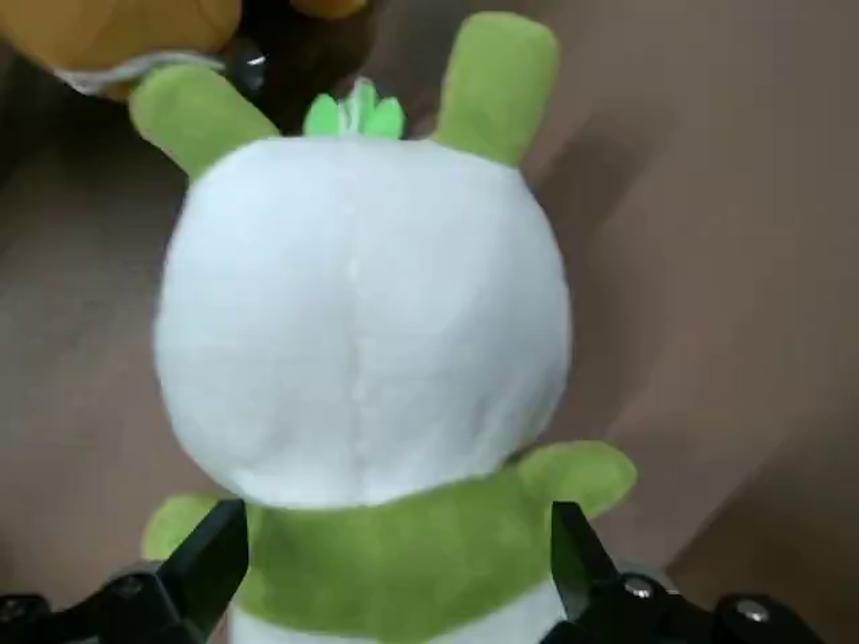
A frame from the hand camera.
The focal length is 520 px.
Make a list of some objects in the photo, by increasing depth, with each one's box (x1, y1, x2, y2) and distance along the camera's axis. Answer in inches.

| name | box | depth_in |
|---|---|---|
| green white plush toy | [130, 13, 635, 644] | 5.2 |
| orange plush toy | [0, 0, 366, 99] | 6.7 |

